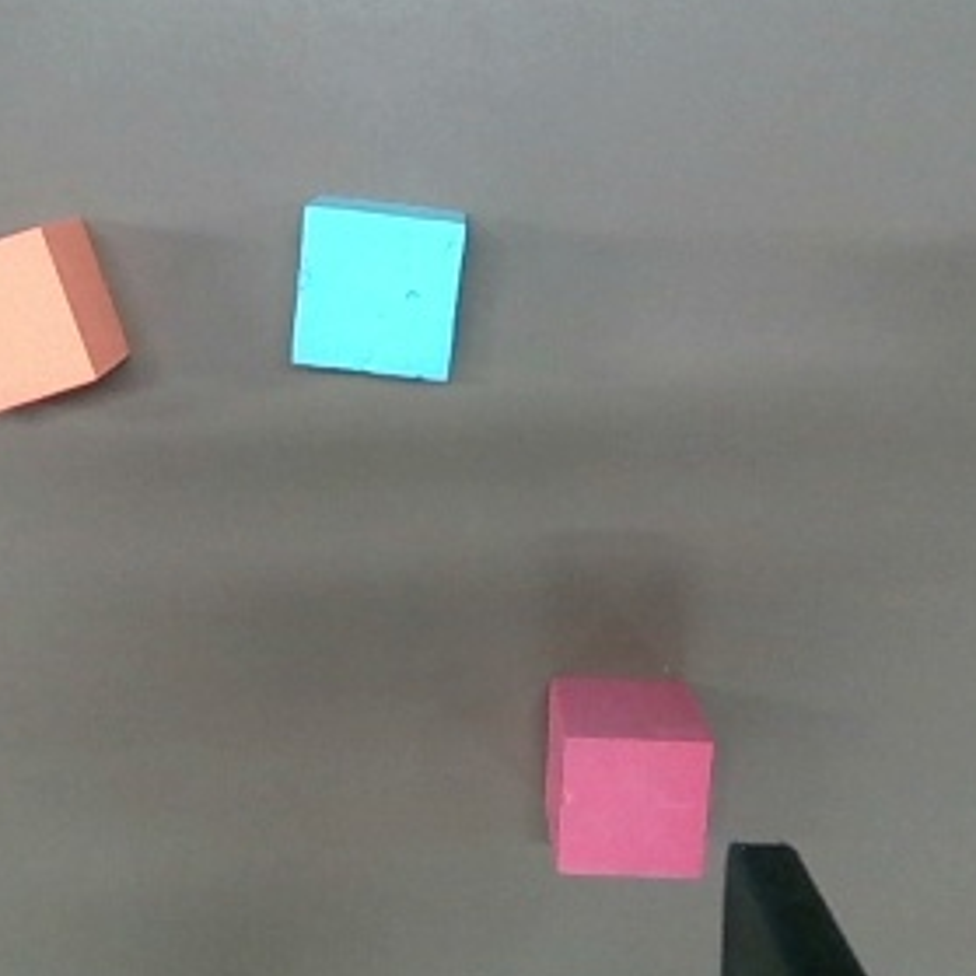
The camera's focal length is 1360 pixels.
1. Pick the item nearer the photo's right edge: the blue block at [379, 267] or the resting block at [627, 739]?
The resting block
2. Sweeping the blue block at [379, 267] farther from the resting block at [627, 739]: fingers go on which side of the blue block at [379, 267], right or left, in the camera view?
Right
